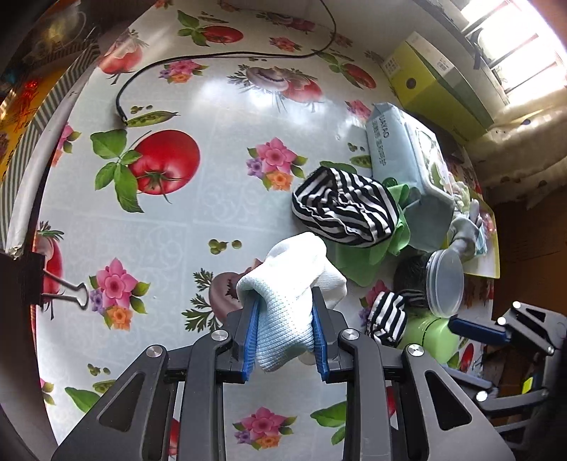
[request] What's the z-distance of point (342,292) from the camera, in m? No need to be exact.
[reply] roughly 0.14 m
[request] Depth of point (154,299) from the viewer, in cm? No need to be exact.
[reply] roughly 14 cm
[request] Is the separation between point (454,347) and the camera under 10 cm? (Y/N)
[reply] N
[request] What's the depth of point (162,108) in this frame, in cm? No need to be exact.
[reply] roughly 17 cm
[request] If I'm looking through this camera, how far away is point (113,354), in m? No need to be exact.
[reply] roughly 0.12 m
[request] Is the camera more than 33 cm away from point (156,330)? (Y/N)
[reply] N
